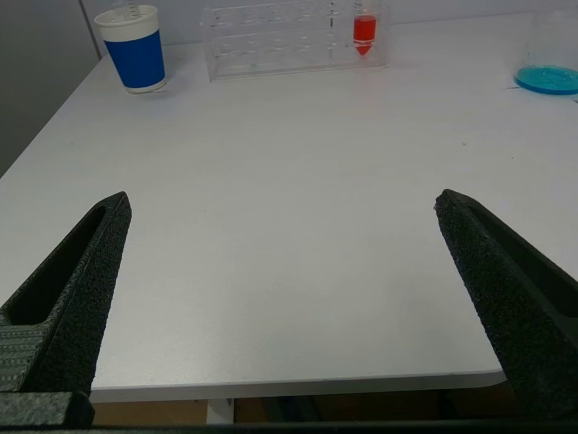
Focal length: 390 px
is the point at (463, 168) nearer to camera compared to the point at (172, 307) No.
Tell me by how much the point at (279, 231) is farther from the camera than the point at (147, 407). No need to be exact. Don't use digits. Six centimetres.
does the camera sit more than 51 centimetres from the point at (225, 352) No.
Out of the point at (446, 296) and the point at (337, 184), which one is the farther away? The point at (337, 184).
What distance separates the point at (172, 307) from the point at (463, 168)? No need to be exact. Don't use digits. Twenty-seven centimetres.
